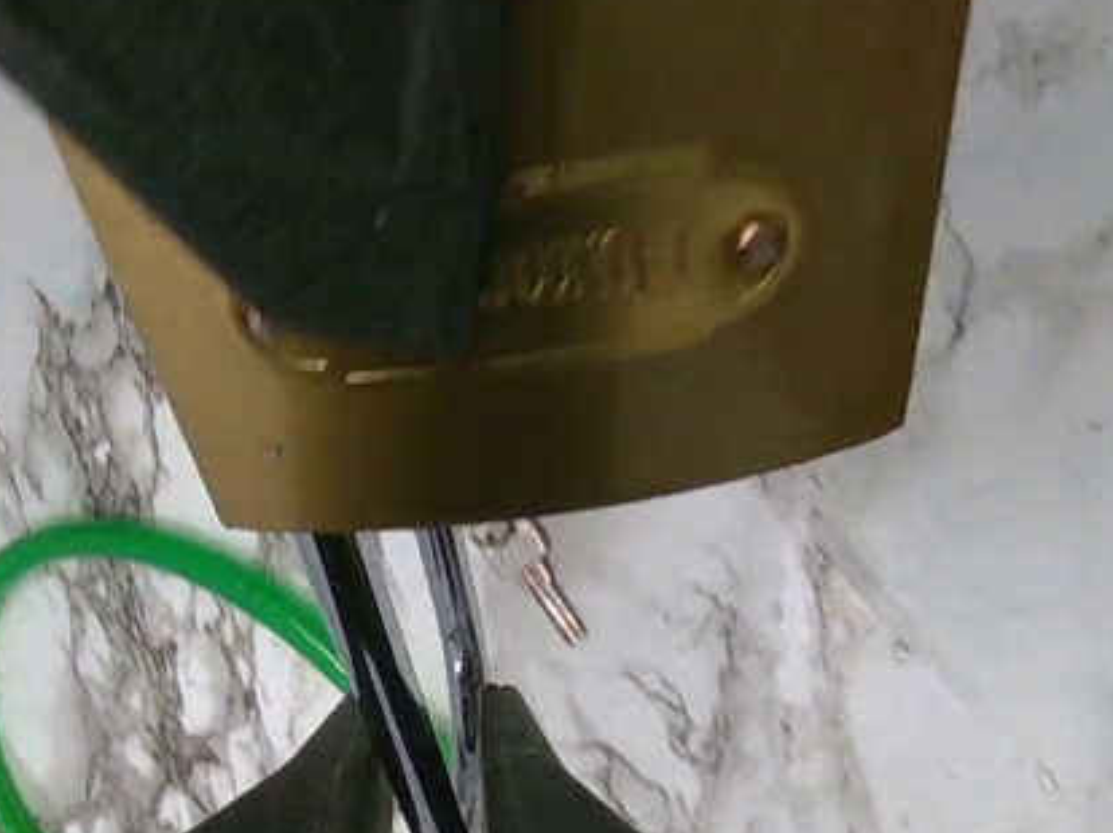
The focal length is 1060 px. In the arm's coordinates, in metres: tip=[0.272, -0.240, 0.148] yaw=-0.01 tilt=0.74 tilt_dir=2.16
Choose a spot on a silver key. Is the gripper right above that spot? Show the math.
Silver key: at (517, 544)
Where the gripper would land: (699, 520)
Offset right in the image ≈ -0.048 m
Offset up in the image ≈ -0.011 m
Image right, in the arm's axes = (cos(yaw), sin(yaw)) = (cos(-0.01), sin(-0.01)) = (1.000, -0.010)
Image up, in the arm's axes = (-sin(yaw), cos(yaw)) = (0.010, 1.000)
Move = offset right · image right + offset up · image up = -0.048 · (1.000, -0.010) + (-0.011) · (0.010, 1.000) = (-0.048, -0.011) m
New position = tip + move = (0.272, -0.240) + (-0.048, -0.011) = (0.224, -0.251) m
Distance to move = √((-0.048)² + (-0.011)²) = 0.049 m
Lined up (within 0.02 m)? 0.049 ≥ 0.02, so no
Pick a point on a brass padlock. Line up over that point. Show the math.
Brass padlock: at (732, 87)
Where the gripper would land: (699, 520)
Offset right in the image ≈ 0.050 m
Offset up in the image ≈ 0.071 m
Image right, in the arm's axes = (cos(yaw), sin(yaw)) = (cos(-0.01), sin(-0.01)) = (1.000, -0.010)
Image up, in the arm's axes = (-sin(yaw), cos(yaw)) = (0.010, 1.000)
Move = offset right · image right + offset up · image up = 0.050 · (1.000, -0.010) + 0.071 · (0.010, 1.000) = (0.051, 0.070) m
New position = tip + move = (0.272, -0.240) + (0.051, 0.070) = (0.323, -0.170) m
Distance to move = √(0.051² + 0.070²) = 0.087 m
Already lined up (within 0.02 m)? 0.087 ≥ 0.02, so no
